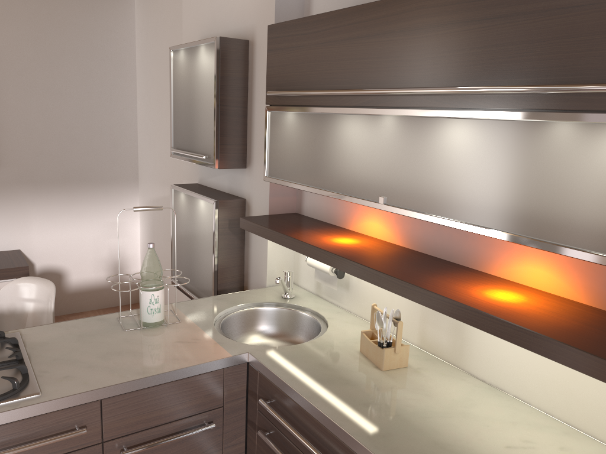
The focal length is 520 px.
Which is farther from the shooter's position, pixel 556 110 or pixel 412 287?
pixel 412 287

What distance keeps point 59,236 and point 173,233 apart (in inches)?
67.1

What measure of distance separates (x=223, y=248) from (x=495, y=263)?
4.55 ft

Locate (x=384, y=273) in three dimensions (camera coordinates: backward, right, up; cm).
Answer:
(-159, 25, -14)

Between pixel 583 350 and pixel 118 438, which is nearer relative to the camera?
pixel 583 350

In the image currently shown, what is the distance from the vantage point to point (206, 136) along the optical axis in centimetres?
255

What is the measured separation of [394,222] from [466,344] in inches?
20.0

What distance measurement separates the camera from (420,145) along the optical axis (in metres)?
1.42

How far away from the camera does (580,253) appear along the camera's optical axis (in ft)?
3.53

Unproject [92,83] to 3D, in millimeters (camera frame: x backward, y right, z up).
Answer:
(-4150, -1664, 1135)

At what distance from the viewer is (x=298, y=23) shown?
183cm

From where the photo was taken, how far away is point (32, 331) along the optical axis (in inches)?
74.9

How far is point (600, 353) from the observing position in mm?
1093

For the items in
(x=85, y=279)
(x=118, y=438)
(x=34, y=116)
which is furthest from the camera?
(x=85, y=279)

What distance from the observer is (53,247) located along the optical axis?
4.23 m

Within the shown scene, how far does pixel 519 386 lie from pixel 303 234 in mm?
927

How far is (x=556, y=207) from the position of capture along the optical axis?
3.66 ft

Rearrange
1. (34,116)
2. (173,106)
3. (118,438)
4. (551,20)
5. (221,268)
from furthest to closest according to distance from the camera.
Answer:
(34,116) → (173,106) → (221,268) → (118,438) → (551,20)

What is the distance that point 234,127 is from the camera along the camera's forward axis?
249cm

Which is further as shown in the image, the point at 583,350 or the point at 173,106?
the point at 173,106

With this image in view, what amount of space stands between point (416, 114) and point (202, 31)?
72.9 inches

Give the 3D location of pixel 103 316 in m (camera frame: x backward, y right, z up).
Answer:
(-2.07, -0.79, -0.35)

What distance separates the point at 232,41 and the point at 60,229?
2.60 metres
